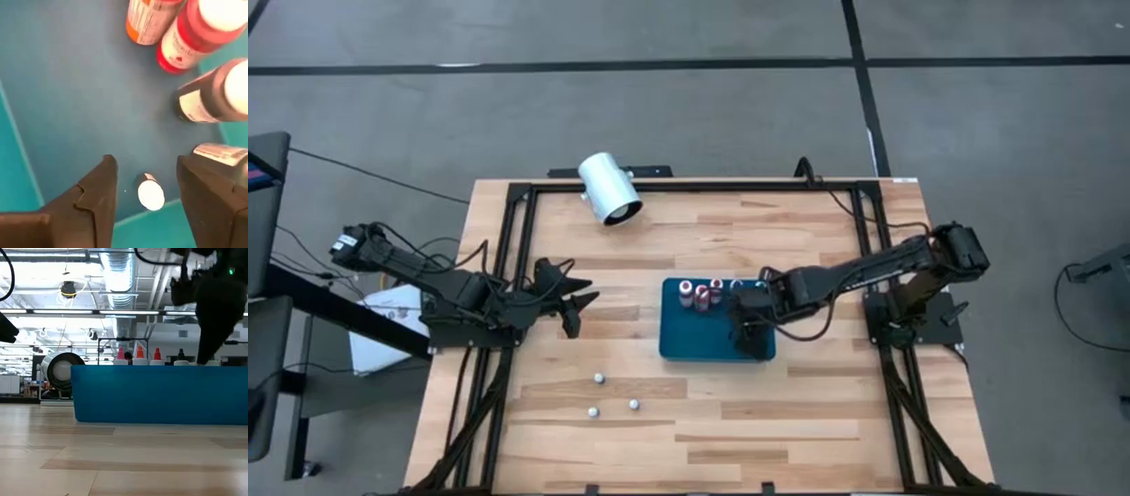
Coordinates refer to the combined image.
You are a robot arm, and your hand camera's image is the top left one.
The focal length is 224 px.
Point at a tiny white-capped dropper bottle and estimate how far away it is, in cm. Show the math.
Location: (150, 191)
Edge pixels: (137, 195), (162, 188)
Size in the image = sqrt((162 - 137)**2 + (195 - 188)**2) = 26 px
Actual size ~ 1.8 cm
Depth = focal length * actual size / size in the image = 224 * 1.8 / 26 = 15.5 cm
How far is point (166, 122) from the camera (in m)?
0.196
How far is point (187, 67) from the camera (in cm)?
17.0
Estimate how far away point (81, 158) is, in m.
0.191
